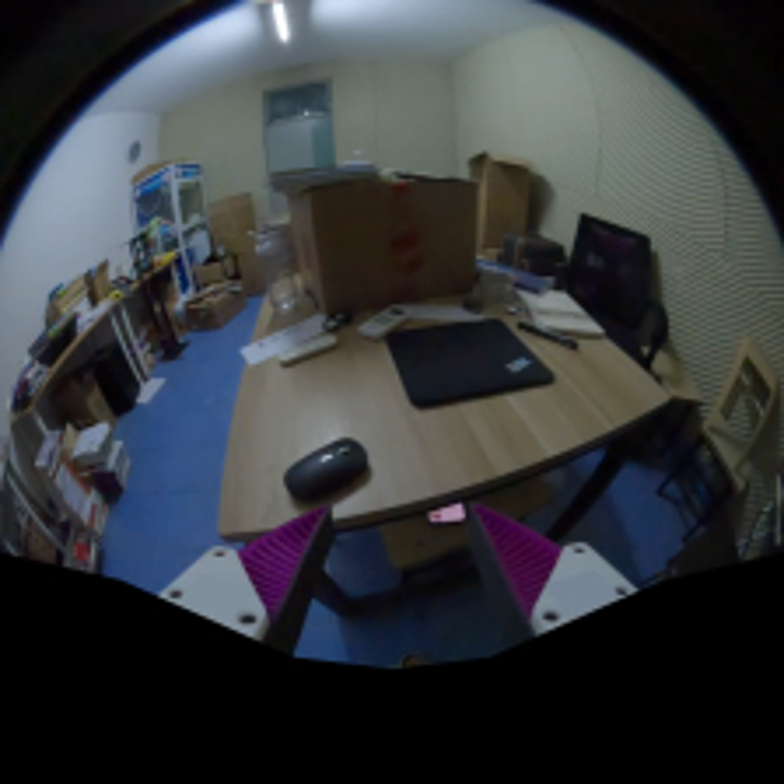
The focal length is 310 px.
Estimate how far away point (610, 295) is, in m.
1.243
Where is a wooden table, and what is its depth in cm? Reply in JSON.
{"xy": [526, 428], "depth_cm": 39.2}
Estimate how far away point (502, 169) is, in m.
1.697
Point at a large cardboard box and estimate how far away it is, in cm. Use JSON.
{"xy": [379, 239], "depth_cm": 61.1}
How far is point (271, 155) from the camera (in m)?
2.588
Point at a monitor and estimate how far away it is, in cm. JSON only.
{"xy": [614, 278], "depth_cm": 119.4}
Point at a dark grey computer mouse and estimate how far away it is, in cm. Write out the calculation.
Location: (327, 463)
Edges: (316, 449), (338, 493)
Apparent size = √((338 − 316)² + (493 − 449)²) = 49 px
True size ≈ 5.6 cm
Depth = focal length × true size ÷ apparent size = 310 × 5.6 ÷ 49 = 35.4 cm
